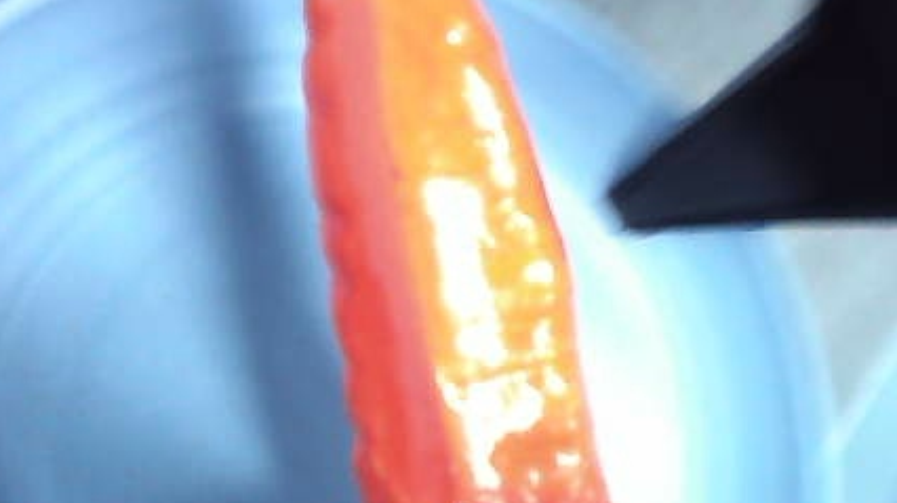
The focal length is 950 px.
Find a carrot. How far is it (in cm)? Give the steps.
Position in the image: (453, 369)
Endpoints: (348, 392), (578, 351)
Size in pixels = √((578 - 348)² + (392 - 351)²) = 234 px
Physical size ≈ 3.3 cm
Distance from the camera = focal length · physical size / size in pixels = 950 · 3.3 / 234 = 13.4 cm
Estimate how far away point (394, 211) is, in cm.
12.6
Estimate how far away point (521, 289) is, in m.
0.131
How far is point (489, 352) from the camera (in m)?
0.128
